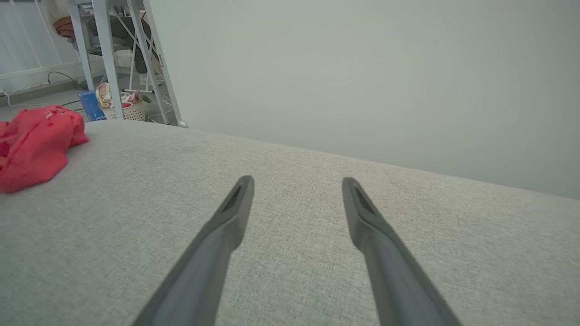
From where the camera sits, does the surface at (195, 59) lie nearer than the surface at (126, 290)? no
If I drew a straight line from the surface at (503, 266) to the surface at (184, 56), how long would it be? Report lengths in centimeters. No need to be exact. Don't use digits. seventy-five centimetres
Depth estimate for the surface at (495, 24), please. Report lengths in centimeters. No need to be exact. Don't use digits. thirty-two centimetres
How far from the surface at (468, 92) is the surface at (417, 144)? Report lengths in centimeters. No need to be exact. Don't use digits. thirteen centimetres
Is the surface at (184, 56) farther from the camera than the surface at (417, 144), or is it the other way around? the surface at (184, 56)
